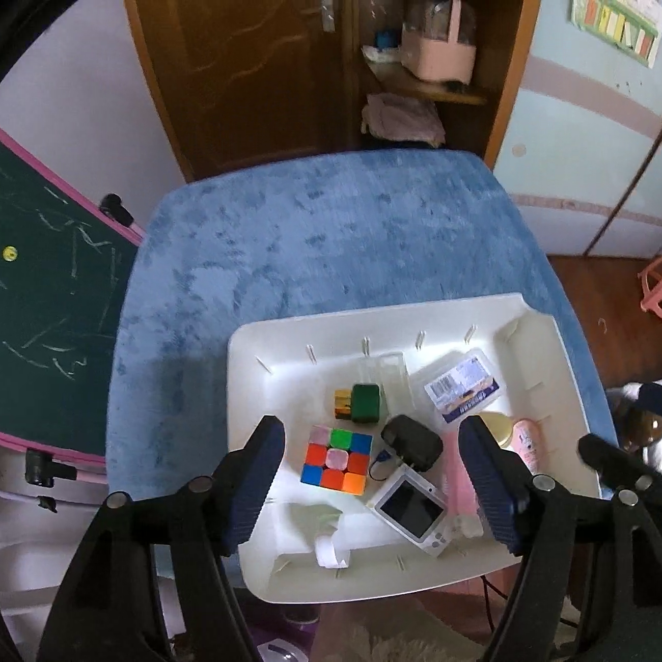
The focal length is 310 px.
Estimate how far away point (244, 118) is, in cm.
104.5
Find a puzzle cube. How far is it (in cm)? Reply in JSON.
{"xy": [337, 461], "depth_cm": 24.6}
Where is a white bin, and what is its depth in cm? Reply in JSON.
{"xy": [246, 387], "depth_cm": 27.7}
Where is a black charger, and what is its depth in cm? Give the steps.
Location: (412, 442)
Endpoints: (400, 458), (424, 424)
Size in pixels = sqrt((424 - 400)**2 + (458 - 424)**2) = 42 px
Physical size ~ 3.9 cm
Depth = focal length * physical size / size in pixels = 310 * 3.9 / 42 = 28.8 cm
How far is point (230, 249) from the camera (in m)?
0.411
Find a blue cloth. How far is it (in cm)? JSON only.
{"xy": [337, 240], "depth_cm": 41.7}
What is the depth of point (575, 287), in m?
1.201
